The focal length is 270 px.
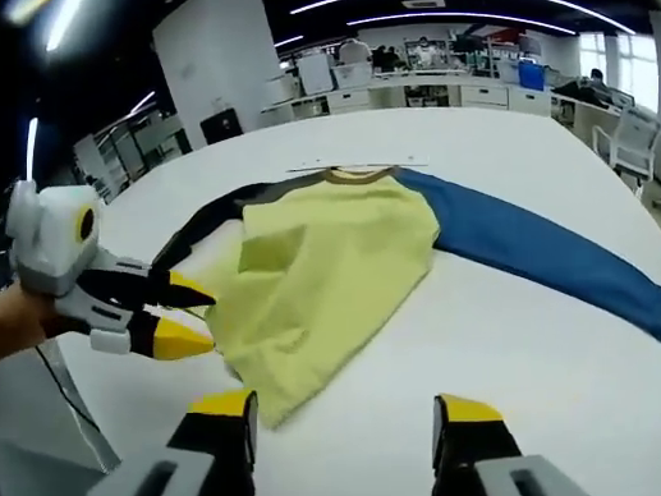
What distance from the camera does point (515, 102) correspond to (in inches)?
60.18

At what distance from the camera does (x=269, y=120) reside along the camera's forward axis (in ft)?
9.223

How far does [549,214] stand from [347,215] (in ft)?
0.916

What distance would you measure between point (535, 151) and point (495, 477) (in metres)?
0.625

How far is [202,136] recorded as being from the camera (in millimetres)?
2728

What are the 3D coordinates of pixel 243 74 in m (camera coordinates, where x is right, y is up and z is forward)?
(-0.965, 1.936, 2.431)

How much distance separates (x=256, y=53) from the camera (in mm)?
2511

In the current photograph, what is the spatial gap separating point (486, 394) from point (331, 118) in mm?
1073

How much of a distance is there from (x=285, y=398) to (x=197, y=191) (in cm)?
66.4

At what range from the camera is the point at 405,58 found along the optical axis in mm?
4486

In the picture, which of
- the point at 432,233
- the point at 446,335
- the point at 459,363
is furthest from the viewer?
the point at 432,233

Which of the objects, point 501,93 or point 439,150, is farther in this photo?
point 501,93

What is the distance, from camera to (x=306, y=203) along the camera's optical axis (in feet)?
1.333

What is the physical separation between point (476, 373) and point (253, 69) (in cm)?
336.9

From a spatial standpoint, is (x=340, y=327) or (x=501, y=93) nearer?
(x=340, y=327)

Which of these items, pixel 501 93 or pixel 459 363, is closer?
pixel 459 363

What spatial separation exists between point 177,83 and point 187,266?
10.676 feet

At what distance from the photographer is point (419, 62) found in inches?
173.21

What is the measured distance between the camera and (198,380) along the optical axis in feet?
0.676

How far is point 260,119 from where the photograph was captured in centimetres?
271.5

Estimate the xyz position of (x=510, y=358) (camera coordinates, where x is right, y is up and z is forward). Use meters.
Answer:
(0.135, -0.080, 0.156)

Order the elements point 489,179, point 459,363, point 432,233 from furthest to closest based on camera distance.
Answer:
point 489,179, point 432,233, point 459,363

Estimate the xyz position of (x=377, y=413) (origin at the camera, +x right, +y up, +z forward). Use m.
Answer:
(0.032, -0.111, 0.155)
